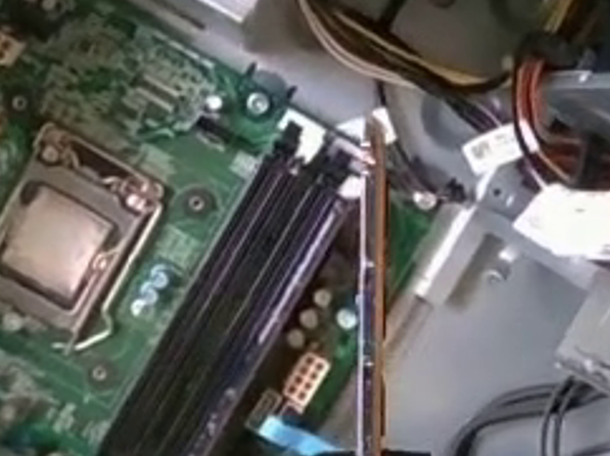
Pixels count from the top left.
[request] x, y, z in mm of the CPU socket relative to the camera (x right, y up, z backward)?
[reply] (-78, -12, -367)
